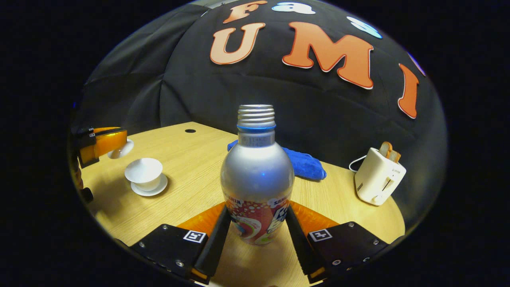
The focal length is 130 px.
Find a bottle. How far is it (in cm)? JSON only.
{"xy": [257, 170], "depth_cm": 7.9}
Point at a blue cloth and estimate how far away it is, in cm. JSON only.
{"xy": [307, 166], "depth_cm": 34.6}
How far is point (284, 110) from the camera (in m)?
0.433
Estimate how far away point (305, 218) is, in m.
0.093
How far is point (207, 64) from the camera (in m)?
0.438
